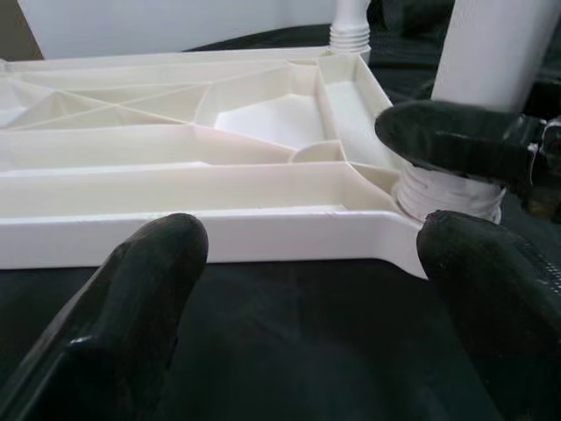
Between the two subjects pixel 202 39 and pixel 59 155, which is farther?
pixel 202 39

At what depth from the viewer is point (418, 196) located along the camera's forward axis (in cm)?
13.9

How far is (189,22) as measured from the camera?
51.8 centimetres

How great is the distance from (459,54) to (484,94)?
0.016 metres

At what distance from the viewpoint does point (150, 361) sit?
64 mm

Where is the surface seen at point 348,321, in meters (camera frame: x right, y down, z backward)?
(0.027, 0.046, -0.147)

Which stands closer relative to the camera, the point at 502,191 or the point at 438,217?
the point at 438,217

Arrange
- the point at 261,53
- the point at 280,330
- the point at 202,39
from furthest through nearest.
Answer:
the point at 202,39
the point at 261,53
the point at 280,330

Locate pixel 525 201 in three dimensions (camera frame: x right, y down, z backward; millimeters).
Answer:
(85, -4, -123)

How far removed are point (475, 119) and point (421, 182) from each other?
0.105ft

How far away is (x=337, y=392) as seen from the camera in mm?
125

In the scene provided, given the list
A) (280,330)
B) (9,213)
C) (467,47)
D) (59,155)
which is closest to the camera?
(467,47)

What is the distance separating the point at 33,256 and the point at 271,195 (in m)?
0.118

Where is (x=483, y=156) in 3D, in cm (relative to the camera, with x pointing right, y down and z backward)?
(6.4, -1.8, -11.2)

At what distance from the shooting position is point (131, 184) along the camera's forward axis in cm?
18.6

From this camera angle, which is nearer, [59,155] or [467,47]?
[467,47]

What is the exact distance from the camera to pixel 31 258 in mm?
166

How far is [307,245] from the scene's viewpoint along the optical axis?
16.4 centimetres

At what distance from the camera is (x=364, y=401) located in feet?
0.402

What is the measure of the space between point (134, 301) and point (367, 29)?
15.07 inches

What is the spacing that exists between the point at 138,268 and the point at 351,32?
1.194 ft

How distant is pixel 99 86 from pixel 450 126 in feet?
1.101

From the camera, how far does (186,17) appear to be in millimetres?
512
